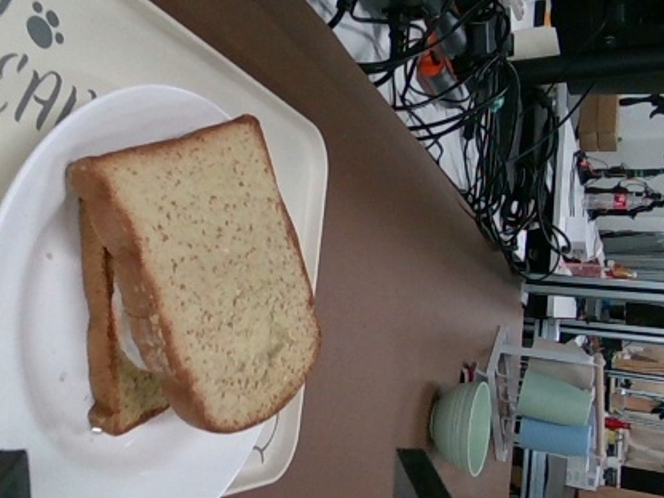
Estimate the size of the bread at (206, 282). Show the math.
Physical size ≈ 14.2 cm
Edge pixels: (160, 142), (254, 424)
Size in the image = √((254 - 160)² + (424 - 142)²) = 297 px
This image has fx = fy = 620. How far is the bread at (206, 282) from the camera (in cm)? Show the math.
Distance = focal length × physical size / size in the image = 620 × 14.2 / 297 = 29.6 cm
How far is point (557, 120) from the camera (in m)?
1.230
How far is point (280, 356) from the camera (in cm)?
32.2
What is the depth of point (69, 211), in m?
0.287
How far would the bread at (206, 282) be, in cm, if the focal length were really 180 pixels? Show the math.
Distance = focal length × physical size / size in the image = 180 × 14.2 / 297 = 8.6 cm
